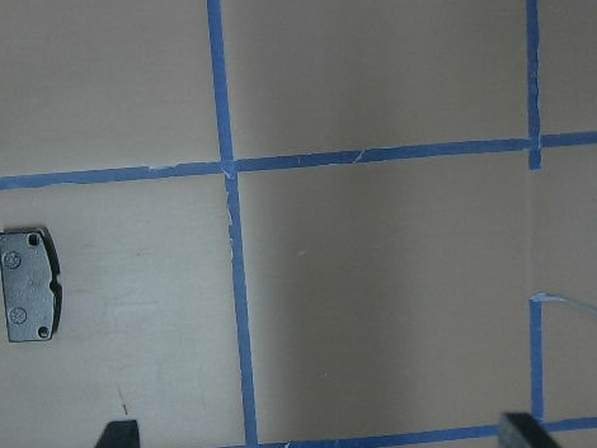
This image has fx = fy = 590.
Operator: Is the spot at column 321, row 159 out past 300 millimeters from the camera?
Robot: yep
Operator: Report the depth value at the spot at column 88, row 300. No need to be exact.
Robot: I'd say 47 centimeters.
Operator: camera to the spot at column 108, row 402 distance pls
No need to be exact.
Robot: Estimated at 48 centimeters.
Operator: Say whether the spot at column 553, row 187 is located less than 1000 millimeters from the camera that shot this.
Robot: yep
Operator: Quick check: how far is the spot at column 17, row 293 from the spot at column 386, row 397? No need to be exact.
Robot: Roughly 31 centimeters.
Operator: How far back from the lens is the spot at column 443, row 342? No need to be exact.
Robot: I'd estimate 49 centimeters.
